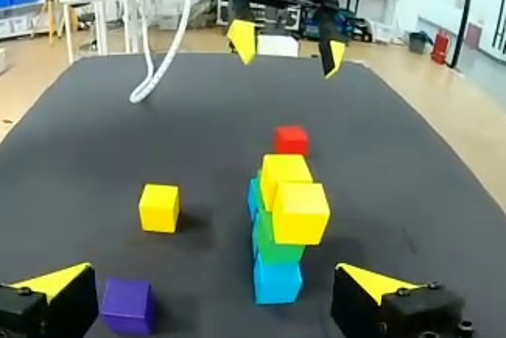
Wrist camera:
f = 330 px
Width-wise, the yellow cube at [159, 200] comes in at 3 cm.
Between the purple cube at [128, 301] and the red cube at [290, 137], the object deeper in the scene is the red cube.
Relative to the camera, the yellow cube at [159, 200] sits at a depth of 28 cm.
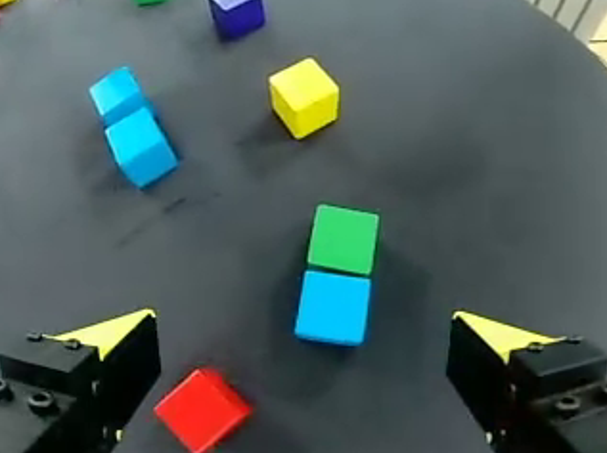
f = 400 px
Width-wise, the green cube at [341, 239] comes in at 3 cm.
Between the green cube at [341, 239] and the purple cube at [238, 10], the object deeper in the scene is the purple cube.
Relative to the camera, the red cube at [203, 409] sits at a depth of 15 cm.
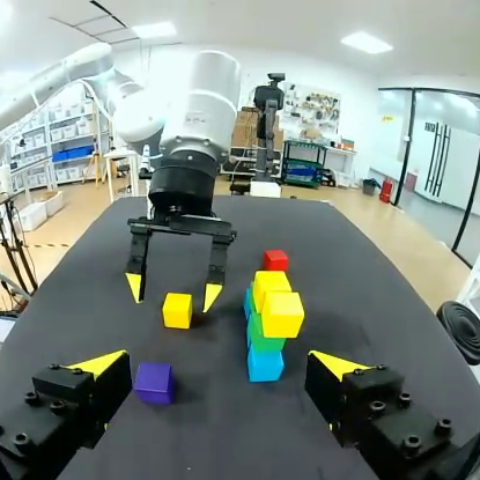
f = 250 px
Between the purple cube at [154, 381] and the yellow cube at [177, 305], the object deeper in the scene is the yellow cube.
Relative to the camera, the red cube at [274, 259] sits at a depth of 38 cm.
